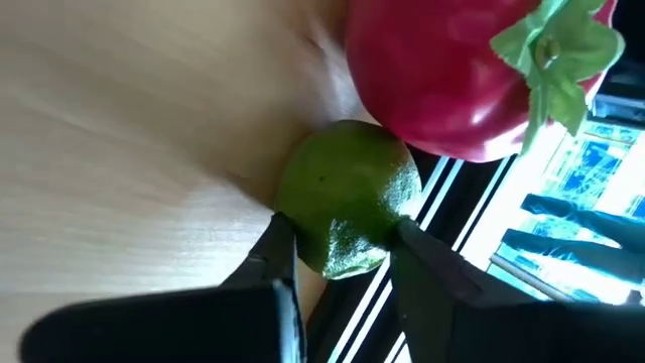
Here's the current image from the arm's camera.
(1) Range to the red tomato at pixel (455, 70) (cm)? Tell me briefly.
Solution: 8.4 cm or so.
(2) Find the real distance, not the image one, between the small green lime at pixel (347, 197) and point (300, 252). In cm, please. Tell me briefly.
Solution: It comes to 2.8 cm.
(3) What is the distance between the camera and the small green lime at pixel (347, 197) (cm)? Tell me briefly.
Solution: 9.9 cm.
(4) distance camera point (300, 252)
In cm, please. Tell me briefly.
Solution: I'd say 7.7 cm.
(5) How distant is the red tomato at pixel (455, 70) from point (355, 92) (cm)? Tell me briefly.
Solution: roughly 5.0 cm
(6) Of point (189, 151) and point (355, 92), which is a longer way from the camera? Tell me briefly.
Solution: It's point (355, 92).
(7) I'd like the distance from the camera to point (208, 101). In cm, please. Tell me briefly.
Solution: Maybe 10.0 cm.
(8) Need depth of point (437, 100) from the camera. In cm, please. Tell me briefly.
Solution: Roughly 9.0 cm from the viewpoint.
